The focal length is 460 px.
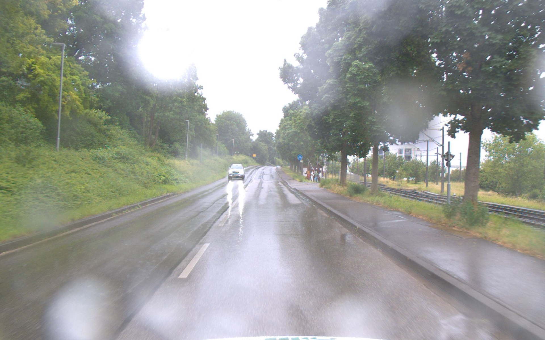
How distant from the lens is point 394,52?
1235cm

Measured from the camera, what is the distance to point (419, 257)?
7.52 metres

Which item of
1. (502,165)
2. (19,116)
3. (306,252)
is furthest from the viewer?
(502,165)

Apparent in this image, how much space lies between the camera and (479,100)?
10.2 m

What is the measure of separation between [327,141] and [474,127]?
20.9 m

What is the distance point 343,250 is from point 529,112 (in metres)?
5.55

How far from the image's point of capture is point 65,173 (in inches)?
608

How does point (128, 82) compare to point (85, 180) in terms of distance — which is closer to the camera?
point (85, 180)

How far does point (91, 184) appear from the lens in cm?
1673

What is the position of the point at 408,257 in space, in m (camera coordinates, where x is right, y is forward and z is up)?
(2.23, 7.78, -1.46)

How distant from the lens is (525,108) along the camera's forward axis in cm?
1054

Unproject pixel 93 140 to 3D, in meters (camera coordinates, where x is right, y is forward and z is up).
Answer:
(-13.12, 32.71, 1.84)

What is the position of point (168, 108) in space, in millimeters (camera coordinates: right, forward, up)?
(-13093, 55321, 6772)

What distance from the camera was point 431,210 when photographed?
1321 cm

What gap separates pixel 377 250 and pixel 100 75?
2994cm

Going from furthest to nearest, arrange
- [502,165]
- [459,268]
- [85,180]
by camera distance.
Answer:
[502,165] → [85,180] → [459,268]

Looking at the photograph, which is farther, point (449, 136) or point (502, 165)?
point (502, 165)

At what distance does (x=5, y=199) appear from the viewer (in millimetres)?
11183

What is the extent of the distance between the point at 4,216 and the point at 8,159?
5.01 metres

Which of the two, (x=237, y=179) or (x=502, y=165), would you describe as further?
(x=502, y=165)

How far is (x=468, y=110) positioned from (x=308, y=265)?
6678mm

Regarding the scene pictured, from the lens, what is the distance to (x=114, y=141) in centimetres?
4390

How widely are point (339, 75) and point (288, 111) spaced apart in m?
54.9
